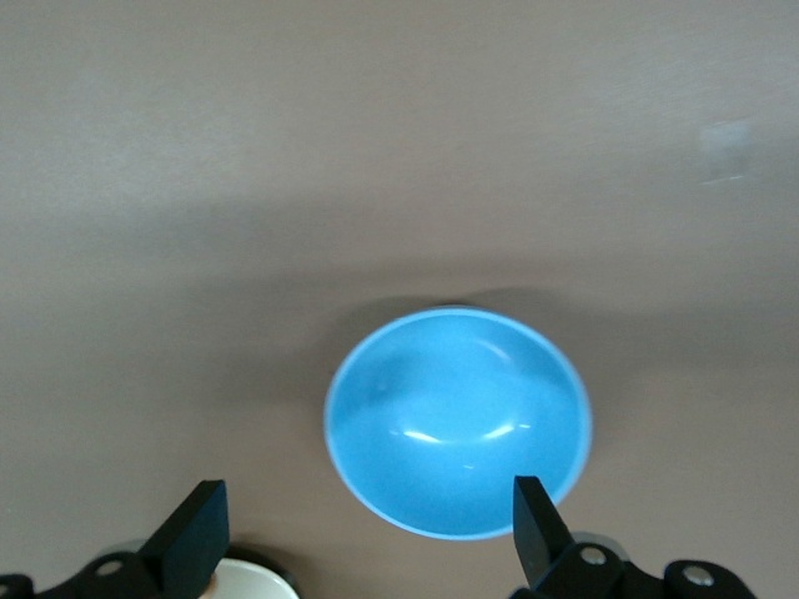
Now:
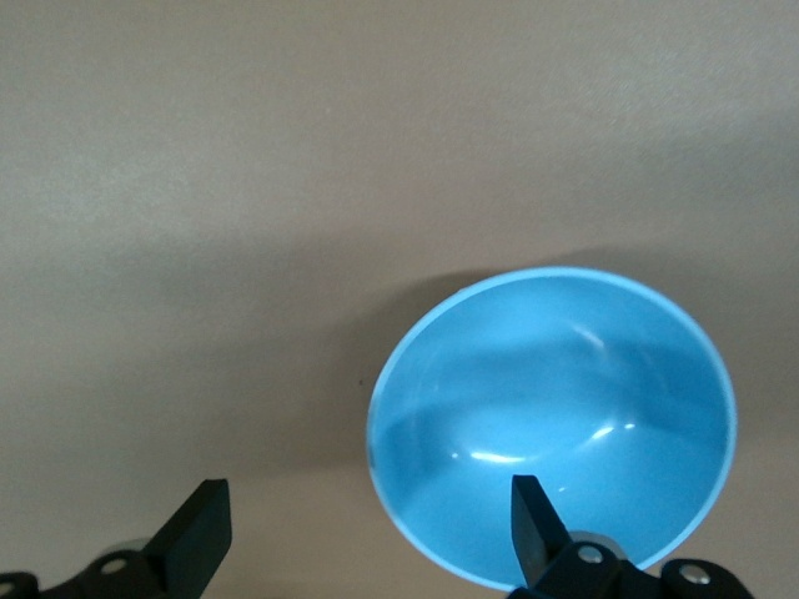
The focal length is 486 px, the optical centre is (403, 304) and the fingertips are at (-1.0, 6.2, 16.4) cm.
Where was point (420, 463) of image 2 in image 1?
[367, 435]
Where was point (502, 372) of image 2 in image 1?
[435, 373]
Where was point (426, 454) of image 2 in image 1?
[372, 429]
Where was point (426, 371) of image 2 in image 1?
[379, 365]
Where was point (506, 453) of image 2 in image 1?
[433, 435]
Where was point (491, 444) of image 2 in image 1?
[423, 427]
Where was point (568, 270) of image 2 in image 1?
[490, 315]
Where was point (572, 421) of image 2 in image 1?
[482, 416]
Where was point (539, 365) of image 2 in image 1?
[464, 371]
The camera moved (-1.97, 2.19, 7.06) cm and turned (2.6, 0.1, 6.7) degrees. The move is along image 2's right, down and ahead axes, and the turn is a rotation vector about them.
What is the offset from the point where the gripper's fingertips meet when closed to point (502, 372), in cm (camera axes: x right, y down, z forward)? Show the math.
In image 1: (435, 373)
Lens distortion: small
Without the rotation = (435, 373) rotated by (-2.6, -0.1, -6.7) degrees = (444, 391)
Parallax in x = 444 - 502 = -58 px
Pixels from centre = 444 - 403 = 41 px
Depth = (focal length * move right - pixels from centre * move ahead) / parallax = (486 * (-1.97) - 41 * 7.06) / (-58) = (-957.42 - 289.46) / (-58) = -1246.88 / (-58) = 21.5 cm
Right of the camera = (x - centre x) * depth / focal length = (502 - 403) * 21.5 / 486 = 4.4 cm
Down from the camera = (y - centre y) * depth / focal length = (372 - 304) * 21.5 / 486 = 3.0 cm
Offset = (right, down, depth) - fingertips = (4.4, 3.0, 21.5) - (-1.0, 6.2, 16.4) = (5.4, -3.2, 5.1) cm
Would the fingertips close on that exact spot? no
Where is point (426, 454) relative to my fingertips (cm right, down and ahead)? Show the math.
In image 1: (372, 429)
Lens distortion: small
Without the rotation = (372, 429) rotated by (-2.6, -0.1, -6.7) degrees = (387, 456)
Parallax in x = 387 - 426 = -39 px
Pixels from centre = 387 - 403 = -16 px
Depth = (focal length * move right - pixels from centre * move ahead) / parallax = (486 * (-1.97) - (-16) * 7.06) / (-39) = (-957.42 - (-112.96)) / (-39) = -844.46 / (-39) = 21.7 cm
Right of the camera = (x - centre x) * depth / focal length = (426 - 403) * 21.7 / 486 = 1.0 cm
Down from the camera = (y - centre y) * depth / focal length = (454 - 304) * 21.7 / 486 = 6.7 cm
Offset = (right, down, depth) - fingertips = (1.0, 6.7, 21.7) - (-1.0, 6.2, 16.4) = (2.0, 0.5, 5.3) cm
Would the fingertips close on that exact spot? no
